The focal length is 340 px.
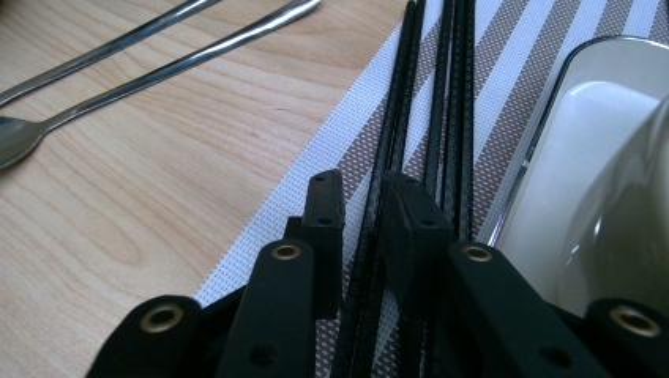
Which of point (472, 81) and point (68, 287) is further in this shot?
point (472, 81)

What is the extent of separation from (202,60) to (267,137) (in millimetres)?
52

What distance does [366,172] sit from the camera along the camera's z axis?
0.431 ft

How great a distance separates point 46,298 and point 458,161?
0.150 metres

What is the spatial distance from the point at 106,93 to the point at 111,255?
0.073m

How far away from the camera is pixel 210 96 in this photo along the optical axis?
0.146m

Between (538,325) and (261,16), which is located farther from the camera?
(261,16)

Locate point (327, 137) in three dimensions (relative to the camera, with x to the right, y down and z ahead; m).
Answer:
(-0.002, -0.021, 0.138)

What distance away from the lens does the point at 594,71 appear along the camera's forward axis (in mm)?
143

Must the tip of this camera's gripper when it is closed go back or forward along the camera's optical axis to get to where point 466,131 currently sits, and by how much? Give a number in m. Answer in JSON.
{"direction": "forward", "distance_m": 0.021}

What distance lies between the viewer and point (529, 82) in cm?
15.0

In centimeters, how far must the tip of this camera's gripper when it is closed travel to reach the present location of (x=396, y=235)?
3.0

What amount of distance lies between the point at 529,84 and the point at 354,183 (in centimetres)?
9.2

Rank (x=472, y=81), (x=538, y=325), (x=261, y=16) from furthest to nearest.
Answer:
(x=261, y=16) > (x=472, y=81) > (x=538, y=325)

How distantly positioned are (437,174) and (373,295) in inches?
2.17

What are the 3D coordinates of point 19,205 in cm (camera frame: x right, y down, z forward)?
(-11.5, 0.6, 12.4)

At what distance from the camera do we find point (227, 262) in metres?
0.117

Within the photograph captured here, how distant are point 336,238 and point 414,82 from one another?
0.097m

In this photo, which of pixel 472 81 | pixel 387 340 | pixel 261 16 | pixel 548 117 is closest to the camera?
pixel 387 340

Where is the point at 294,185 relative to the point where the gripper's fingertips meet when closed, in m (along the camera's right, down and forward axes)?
(-0.024, -0.008, 0.017)

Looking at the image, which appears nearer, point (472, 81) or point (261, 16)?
point (472, 81)

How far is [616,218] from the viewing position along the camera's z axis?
68 mm

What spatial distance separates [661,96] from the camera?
14.1 centimetres

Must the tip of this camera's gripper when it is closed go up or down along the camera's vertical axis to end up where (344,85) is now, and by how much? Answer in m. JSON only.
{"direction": "up", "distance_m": 0.051}

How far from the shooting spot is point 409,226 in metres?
0.076

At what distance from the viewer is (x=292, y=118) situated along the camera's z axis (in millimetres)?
142

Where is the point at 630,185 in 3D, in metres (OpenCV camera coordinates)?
(0.056, -0.001, 0.064)
